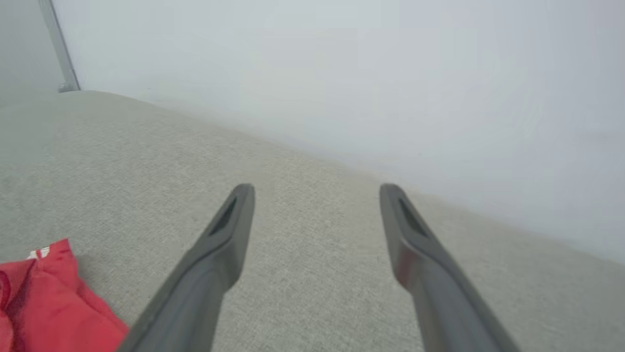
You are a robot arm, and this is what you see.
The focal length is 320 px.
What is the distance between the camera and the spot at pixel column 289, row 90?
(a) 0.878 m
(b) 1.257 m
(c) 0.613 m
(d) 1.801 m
c

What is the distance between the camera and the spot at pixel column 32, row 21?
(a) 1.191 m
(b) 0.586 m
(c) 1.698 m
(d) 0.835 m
d

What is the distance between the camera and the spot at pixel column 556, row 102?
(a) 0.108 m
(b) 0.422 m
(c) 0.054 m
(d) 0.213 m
b

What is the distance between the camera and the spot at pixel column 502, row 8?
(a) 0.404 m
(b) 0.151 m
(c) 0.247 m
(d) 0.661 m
a

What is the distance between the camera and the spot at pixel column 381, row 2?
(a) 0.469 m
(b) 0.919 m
a

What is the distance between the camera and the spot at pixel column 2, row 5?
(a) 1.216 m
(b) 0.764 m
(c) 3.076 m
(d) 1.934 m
b

